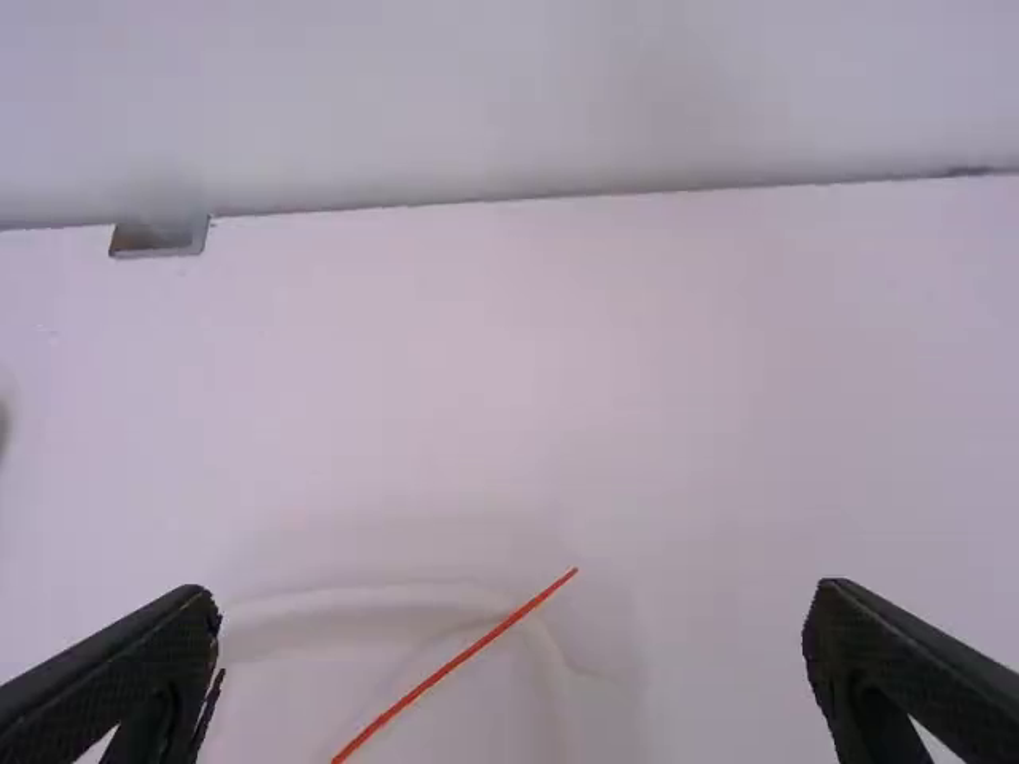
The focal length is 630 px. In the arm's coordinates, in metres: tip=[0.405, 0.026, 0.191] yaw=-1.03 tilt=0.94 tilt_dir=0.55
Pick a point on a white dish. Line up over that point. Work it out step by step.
White dish: at (319, 615)
Spot straight below the gripper: (526, 683)
Offset right in the image: about -0.094 m
Offset up in the image: about 0.028 m
Image right, in the arm's axes = (cos(yaw), sin(yaw)) = (cos(-1.03), sin(-1.03)) = (0.515, -0.857)
Image up, in the arm's axes = (-sin(yaw), cos(yaw)) = (0.857, 0.515)
Move = offset right * image right + offset up * image up = -0.094 * (0.515, -0.857) + 0.028 * (0.857, 0.515) = (-0.024, 0.095) m
Goal = tip + move = (0.405, 0.026) + (-0.024, 0.095) = (0.381, 0.121) m
Length of the move = sqrt((-0.024)^2 + 0.095^2) = 0.098 m
Already lined up (within 0.02 m)? 0.098 >= 0.02, so no
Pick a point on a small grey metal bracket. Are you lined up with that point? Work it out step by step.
Small grey metal bracket: at (161, 239)
Spot straight below the gripper: (526, 683)
Offset right in the image: about -0.246 m
Offset up in the image: about 0.277 m
Image right, in the arm's axes = (cos(yaw), sin(yaw)) = (cos(-1.03), sin(-1.03)) = (0.515, -0.857)
Image up, in the arm's axes = (-sin(yaw), cos(yaw)) = (0.857, 0.515)
Move = offset right * image right + offset up * image up = -0.246 * (0.515, -0.857) + 0.277 * (0.857, 0.515) = (0.111, 0.353) m
Goal = tip + move = (0.405, 0.026) + (0.111, 0.353) = (0.516, 0.379) m
Length of the move = sqrt(0.111^2 + 0.353^2) = 0.370 m
Lined up (within 0.02 m)? 0.370 >= 0.02, so no
